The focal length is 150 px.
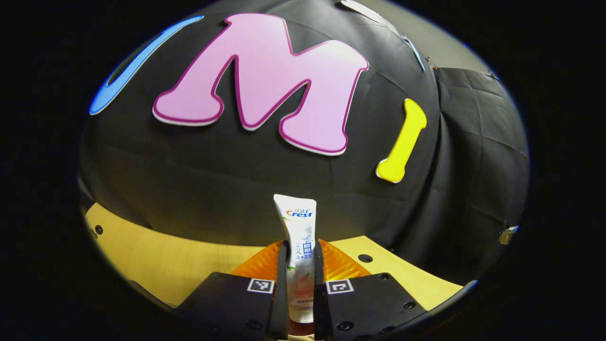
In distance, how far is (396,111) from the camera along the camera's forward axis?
0.33m

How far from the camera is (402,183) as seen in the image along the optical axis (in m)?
0.46

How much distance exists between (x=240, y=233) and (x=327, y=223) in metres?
0.22

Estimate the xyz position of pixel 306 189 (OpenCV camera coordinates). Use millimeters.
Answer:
(7, 32, 304)

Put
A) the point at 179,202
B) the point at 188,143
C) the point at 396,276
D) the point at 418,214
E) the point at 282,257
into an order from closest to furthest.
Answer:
the point at 282,257, the point at 188,143, the point at 179,202, the point at 396,276, the point at 418,214

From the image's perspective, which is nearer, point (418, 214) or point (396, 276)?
point (396, 276)

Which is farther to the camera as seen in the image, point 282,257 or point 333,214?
point 333,214

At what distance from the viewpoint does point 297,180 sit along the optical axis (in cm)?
28.6

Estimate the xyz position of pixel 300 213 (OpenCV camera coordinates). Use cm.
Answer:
(-0.2, 3.9, 13.2)

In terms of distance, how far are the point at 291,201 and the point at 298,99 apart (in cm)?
19.4

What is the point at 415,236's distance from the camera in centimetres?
53.1

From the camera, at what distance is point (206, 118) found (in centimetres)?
17.6

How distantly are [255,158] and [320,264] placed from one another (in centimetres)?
20.2

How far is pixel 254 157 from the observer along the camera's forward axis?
0.23 meters

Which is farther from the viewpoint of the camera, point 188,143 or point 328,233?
point 328,233

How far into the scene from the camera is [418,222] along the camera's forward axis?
539 millimetres

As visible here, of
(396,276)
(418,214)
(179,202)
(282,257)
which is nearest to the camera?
(282,257)

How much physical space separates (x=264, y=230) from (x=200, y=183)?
0.18 metres

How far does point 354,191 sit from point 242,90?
34.4cm

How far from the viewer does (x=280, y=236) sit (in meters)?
0.34

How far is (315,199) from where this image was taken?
1.066 ft

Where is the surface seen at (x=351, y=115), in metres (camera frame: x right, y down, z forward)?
(0.098, -0.137, 0.276)

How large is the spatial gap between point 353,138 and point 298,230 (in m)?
0.25
